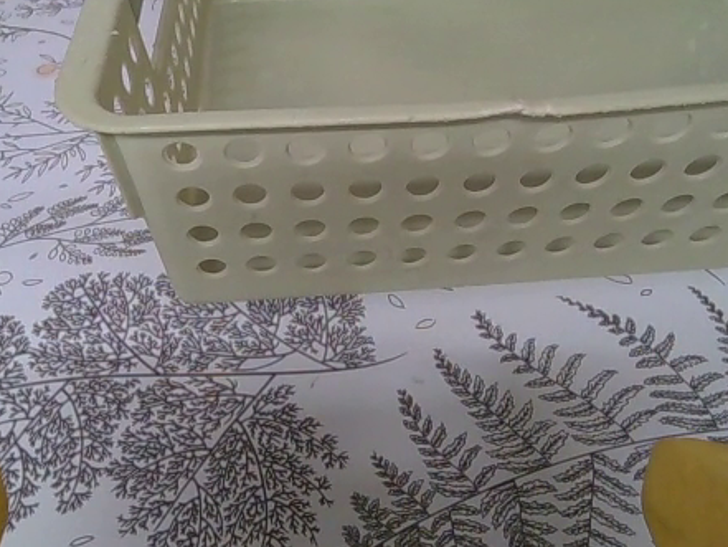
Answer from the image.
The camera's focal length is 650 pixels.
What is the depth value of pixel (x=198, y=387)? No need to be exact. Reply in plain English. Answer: Approximately 19cm.
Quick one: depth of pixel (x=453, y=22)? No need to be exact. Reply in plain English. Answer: 31cm, roughly.
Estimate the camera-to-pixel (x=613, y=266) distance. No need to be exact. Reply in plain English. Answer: 21cm.
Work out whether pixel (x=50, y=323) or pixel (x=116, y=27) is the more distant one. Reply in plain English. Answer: Pixel (x=50, y=323) sits farther back.
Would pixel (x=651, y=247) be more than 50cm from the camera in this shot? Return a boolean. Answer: false
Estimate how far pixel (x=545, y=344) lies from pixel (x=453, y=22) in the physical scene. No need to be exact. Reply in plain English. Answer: Approximately 18cm.
